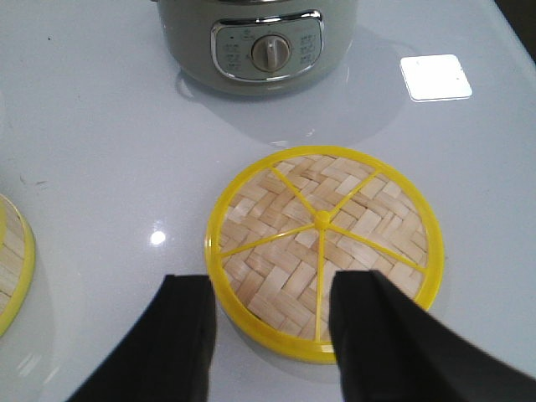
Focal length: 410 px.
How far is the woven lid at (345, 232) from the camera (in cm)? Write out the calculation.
True size ≈ 22.0 cm
Endpoints: (222, 304), (417, 191)
Size in the image = √((417 − 222)² + (304 − 191)²) = 225 px
Distance from the camera = focal length × true size ÷ size in the image = 410 × 22.0 ÷ 225 = 40.1 cm
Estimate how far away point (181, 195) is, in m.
0.447
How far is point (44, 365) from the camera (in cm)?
35.3
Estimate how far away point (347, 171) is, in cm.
42.2
